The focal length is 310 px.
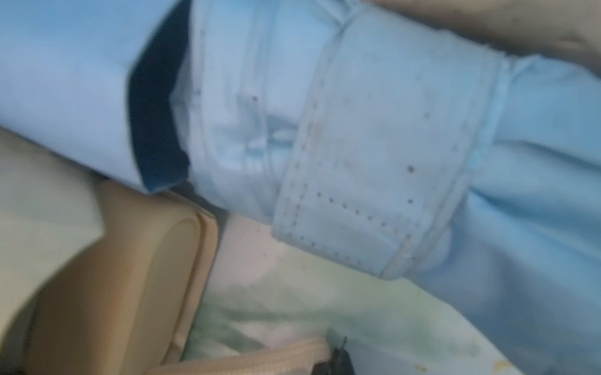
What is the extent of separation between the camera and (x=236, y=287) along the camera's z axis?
0.101 meters

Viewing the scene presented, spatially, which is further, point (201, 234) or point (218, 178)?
point (201, 234)

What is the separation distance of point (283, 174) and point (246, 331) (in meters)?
0.063

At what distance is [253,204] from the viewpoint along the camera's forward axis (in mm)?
68

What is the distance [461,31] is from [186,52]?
57mm

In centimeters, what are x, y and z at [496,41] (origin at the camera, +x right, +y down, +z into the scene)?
(4.1, -2.9, 6.3)

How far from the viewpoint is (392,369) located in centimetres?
9.3

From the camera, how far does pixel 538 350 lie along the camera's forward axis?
5.1cm

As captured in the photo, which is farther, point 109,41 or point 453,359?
point 453,359

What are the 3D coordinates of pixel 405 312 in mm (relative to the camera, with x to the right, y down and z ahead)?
(33, 37, 94)

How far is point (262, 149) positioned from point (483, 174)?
4.1 cm

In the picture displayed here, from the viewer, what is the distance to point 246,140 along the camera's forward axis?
0.204 ft

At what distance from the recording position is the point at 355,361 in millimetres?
95

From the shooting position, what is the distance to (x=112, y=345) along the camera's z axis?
0.247 ft

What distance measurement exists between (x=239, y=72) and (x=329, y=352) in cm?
7.8

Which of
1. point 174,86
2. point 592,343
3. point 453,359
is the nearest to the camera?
point 592,343

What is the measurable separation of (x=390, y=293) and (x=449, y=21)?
0.071m

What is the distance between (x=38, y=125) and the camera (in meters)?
0.066

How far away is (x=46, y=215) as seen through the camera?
67 millimetres

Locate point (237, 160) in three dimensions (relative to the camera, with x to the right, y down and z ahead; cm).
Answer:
(-1.2, -0.5, 6.3)

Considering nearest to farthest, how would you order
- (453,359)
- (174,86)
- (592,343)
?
(592,343)
(174,86)
(453,359)

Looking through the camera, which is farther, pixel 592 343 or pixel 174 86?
pixel 174 86

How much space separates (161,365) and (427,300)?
0.081 metres
